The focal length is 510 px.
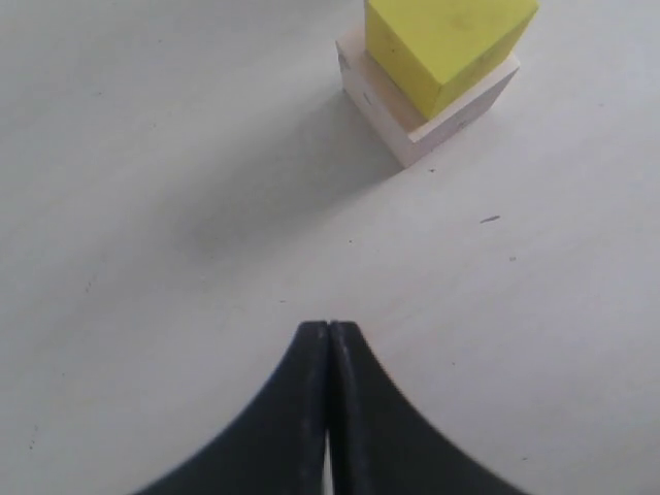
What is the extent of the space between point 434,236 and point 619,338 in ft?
0.470

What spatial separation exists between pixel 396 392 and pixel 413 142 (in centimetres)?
23.7

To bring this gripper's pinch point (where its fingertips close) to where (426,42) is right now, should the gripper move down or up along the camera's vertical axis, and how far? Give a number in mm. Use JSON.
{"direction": "up", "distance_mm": 119}

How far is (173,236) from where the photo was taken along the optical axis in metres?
0.393

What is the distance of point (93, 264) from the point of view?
1.300 feet

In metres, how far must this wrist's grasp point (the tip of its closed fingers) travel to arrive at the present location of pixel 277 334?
0.266

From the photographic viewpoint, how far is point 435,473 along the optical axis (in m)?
0.062

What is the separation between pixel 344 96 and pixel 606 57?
193 millimetres

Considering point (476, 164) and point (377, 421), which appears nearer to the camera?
point (377, 421)

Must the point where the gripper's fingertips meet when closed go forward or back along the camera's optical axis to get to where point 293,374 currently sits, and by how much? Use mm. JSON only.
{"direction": "back", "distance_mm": 30}

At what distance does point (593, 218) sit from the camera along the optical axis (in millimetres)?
365

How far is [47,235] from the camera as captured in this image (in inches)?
15.81

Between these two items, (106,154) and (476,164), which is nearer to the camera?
(476,164)

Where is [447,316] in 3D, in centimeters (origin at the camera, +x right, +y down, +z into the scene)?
(8.6, 6.6, 36.8)

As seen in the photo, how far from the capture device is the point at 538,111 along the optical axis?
37.6 centimetres

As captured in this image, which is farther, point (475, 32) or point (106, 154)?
point (106, 154)

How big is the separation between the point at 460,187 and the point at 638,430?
205mm

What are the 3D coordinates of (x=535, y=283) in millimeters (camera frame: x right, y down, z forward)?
(148, 42, 364)

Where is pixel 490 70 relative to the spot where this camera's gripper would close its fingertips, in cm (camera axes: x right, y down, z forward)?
(9.2, -12.1, 17.6)

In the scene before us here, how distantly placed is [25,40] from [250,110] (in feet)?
0.651

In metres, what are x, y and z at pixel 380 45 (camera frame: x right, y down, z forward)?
(0.028, -0.098, 0.278)

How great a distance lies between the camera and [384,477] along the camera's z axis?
0.061 meters

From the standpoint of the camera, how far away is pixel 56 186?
405mm

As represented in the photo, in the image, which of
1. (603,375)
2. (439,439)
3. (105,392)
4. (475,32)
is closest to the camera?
(439,439)

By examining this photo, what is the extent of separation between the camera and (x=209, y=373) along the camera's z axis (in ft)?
1.247

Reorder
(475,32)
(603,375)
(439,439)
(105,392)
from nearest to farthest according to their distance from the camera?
(439,439), (475,32), (603,375), (105,392)

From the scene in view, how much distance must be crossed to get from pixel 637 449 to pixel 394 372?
6.70 inches
